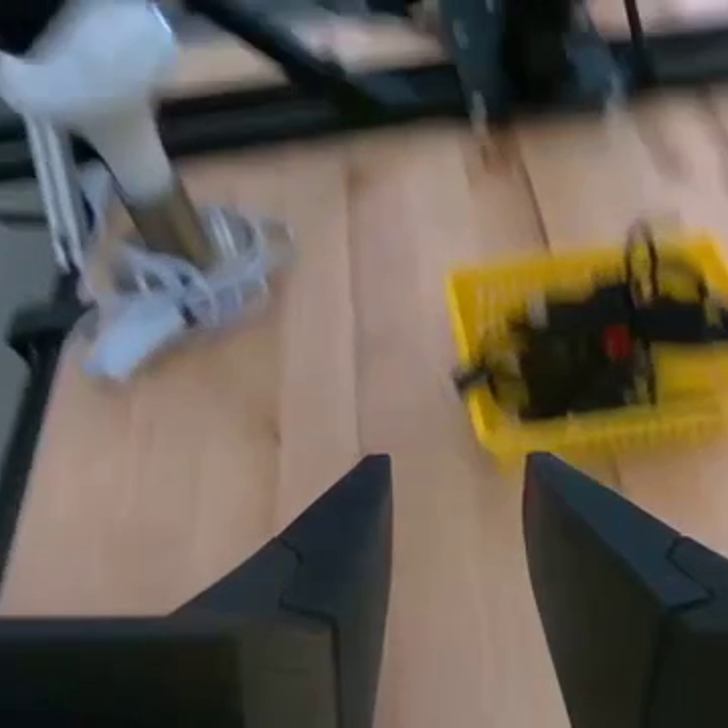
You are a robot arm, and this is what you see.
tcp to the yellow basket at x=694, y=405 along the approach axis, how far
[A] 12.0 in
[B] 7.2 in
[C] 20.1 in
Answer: B
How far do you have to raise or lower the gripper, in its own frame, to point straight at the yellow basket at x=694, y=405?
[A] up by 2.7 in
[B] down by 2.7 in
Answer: B
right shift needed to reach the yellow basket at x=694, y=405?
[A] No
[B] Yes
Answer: B
